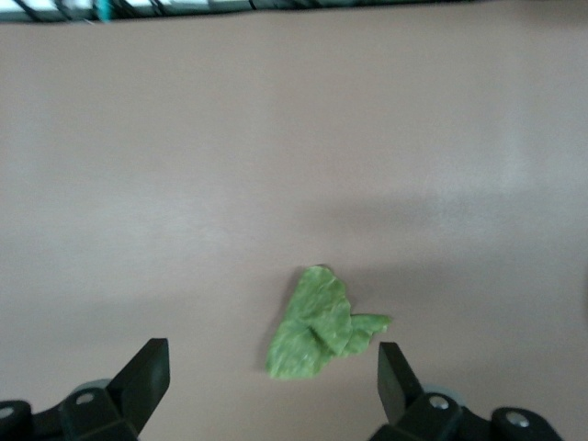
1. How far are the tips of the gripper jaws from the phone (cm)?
No phone in view, so I can't say.
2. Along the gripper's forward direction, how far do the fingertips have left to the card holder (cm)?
This photo doesn't show any card holder.
